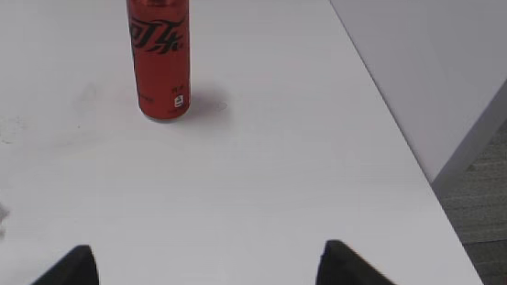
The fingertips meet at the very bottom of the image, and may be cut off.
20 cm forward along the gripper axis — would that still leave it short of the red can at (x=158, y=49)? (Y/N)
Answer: Y
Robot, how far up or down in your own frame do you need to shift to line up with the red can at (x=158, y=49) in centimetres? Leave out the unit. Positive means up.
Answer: 1.8
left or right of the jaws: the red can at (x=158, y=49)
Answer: left
